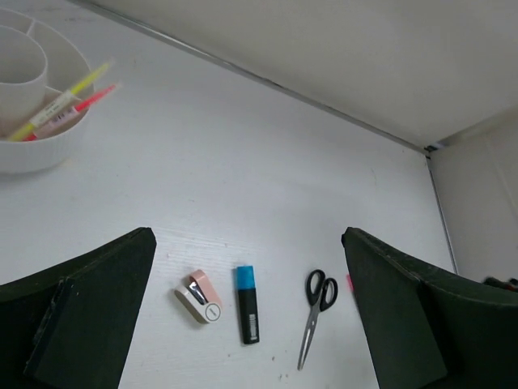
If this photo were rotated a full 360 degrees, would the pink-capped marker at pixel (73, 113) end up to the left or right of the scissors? Left.
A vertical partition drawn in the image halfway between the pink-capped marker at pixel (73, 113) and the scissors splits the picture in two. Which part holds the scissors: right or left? Right.
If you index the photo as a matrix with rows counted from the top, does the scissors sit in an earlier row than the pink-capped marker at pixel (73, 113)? No.
